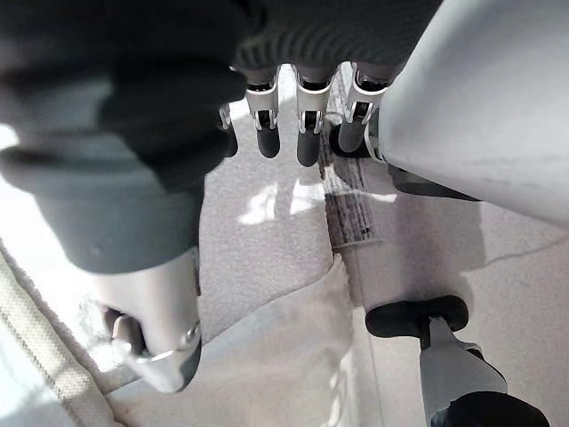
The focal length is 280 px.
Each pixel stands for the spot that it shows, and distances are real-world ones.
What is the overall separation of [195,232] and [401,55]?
0.300 ft

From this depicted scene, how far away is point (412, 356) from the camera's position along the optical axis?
65.0cm

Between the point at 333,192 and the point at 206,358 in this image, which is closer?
the point at 206,358

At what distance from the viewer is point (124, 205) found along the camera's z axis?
6.6 centimetres

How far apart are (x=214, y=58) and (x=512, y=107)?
13.2cm

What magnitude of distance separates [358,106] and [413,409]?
0.77 metres

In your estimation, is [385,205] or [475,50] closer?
[475,50]

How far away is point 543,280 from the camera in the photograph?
0.58m

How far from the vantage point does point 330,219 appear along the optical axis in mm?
588

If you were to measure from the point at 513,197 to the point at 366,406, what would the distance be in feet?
2.26

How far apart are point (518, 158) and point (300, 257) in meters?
0.27

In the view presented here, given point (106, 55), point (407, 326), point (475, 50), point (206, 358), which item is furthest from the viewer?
point (407, 326)

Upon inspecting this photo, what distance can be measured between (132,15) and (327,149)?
559 millimetres

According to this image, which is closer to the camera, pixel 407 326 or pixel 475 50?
pixel 475 50

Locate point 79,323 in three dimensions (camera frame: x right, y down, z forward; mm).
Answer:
(-177, 89, 260)

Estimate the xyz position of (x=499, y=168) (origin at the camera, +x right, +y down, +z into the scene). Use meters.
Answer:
(0.109, -0.028, 0.134)

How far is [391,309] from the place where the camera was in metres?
0.59

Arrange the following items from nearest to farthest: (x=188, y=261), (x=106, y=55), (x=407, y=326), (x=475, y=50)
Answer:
(x=106, y=55) < (x=188, y=261) < (x=475, y=50) < (x=407, y=326)

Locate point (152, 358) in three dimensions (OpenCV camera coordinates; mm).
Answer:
(-37, 41, 88)

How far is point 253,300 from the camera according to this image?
1.116 ft

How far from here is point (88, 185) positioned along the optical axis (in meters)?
0.06

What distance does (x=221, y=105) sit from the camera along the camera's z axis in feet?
0.24

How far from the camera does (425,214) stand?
576mm
